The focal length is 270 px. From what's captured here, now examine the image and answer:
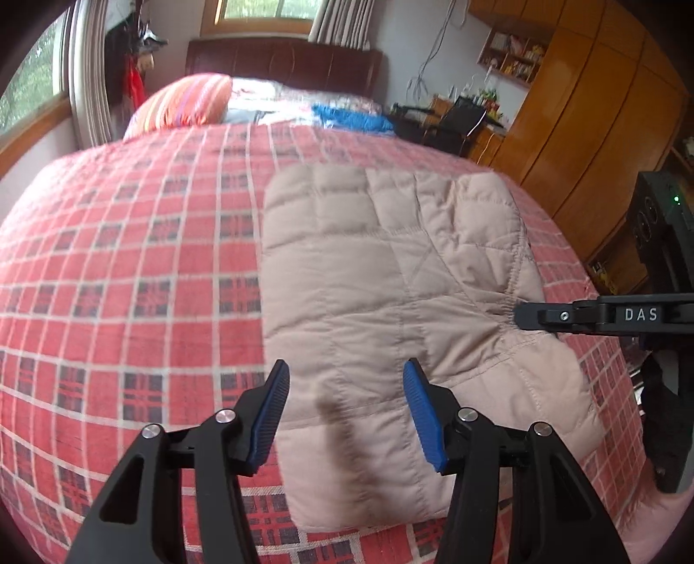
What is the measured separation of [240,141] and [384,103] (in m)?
2.45

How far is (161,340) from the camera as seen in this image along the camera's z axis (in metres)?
0.19

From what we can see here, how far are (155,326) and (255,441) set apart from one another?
0.20 meters

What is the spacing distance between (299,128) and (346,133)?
108 mm

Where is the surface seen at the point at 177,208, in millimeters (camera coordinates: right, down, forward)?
(-222, -112, 280)

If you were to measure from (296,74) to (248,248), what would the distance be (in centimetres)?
241.7

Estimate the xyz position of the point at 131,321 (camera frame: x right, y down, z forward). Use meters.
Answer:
(-0.204, 0.025, 0.188)

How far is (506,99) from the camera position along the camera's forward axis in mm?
1788

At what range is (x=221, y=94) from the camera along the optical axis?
971 mm

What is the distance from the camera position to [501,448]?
0.199 ft

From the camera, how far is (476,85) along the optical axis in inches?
73.49

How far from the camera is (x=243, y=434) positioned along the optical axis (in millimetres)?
67

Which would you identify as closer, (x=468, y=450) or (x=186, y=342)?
(x=468, y=450)

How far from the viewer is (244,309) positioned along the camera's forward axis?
231 millimetres

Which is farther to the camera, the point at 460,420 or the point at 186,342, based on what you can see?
the point at 186,342

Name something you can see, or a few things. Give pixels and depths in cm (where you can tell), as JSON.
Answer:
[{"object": "red checked bedspread", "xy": [130, 260], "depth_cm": 22.2}, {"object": "dark headboard", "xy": [282, 61]}, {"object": "beige quilted jacket", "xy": [382, 269]}, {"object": "blue cloth", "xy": [351, 117], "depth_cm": 133.0}, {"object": "wooden wardrobe", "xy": [586, 130]}, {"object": "striped orange pillow", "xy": [187, 104], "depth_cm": 81.1}]

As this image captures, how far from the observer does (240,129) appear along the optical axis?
1.472 ft

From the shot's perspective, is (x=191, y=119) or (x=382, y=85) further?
(x=382, y=85)
